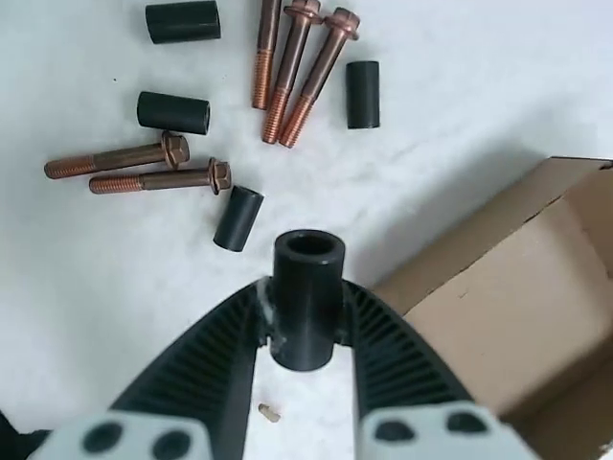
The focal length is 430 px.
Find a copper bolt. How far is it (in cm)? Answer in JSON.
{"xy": [170, 150], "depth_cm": 21.9}
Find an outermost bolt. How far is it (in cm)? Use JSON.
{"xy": [215, 176], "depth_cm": 22.6}
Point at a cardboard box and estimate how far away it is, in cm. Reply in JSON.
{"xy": [510, 296], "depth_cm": 27.5}
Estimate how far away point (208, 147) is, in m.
0.23
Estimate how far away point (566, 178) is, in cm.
22.7
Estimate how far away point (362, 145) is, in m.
0.24
